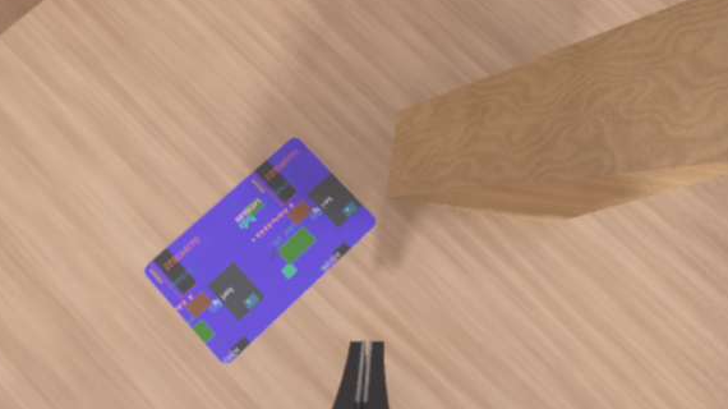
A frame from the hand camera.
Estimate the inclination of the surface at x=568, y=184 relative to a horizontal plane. About 90 degrees
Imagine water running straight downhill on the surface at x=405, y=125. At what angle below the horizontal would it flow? About 54 degrees
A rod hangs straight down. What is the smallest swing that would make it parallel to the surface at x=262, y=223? About 90 degrees
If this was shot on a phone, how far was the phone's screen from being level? About 10 degrees
